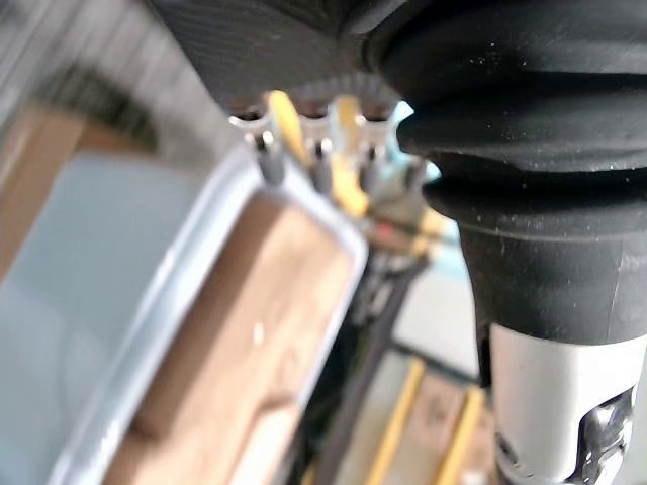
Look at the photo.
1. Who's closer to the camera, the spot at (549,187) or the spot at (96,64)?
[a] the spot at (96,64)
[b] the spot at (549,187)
b
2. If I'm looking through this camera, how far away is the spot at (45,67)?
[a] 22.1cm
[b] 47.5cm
b
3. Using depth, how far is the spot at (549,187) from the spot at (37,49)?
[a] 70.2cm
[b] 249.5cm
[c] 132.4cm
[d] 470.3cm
a
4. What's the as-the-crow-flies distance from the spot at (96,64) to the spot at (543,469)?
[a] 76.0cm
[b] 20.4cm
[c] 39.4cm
a
